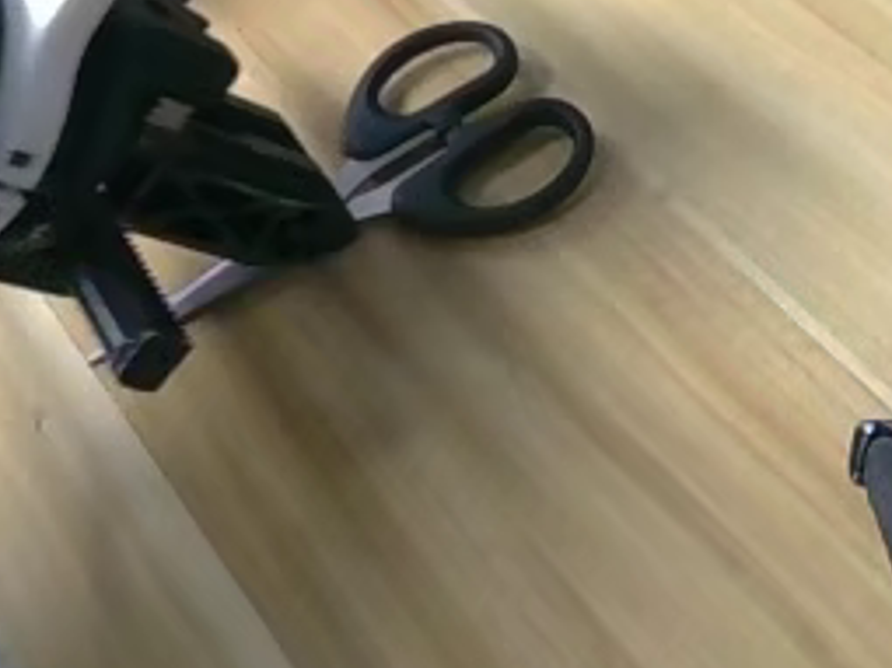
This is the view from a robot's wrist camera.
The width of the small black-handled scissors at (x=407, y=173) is 6.5 cm.
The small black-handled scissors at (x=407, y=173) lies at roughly 34.9 cm from the camera.
